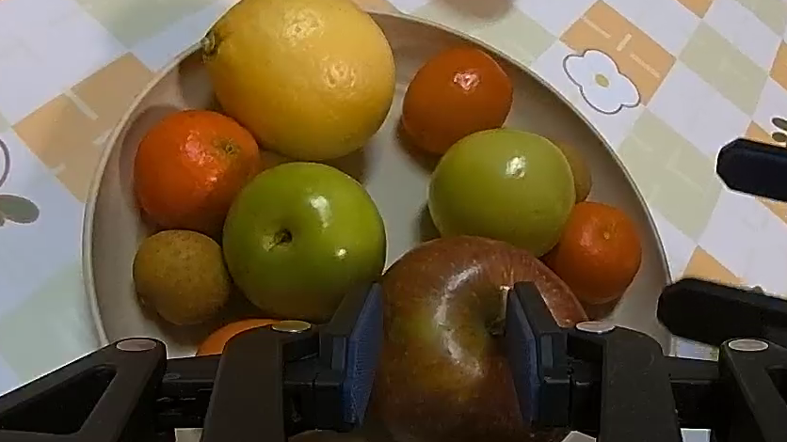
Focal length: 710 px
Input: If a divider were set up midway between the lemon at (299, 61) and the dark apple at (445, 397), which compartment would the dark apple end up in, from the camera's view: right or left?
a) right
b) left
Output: a
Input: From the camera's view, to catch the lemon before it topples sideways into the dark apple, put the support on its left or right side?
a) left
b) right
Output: b
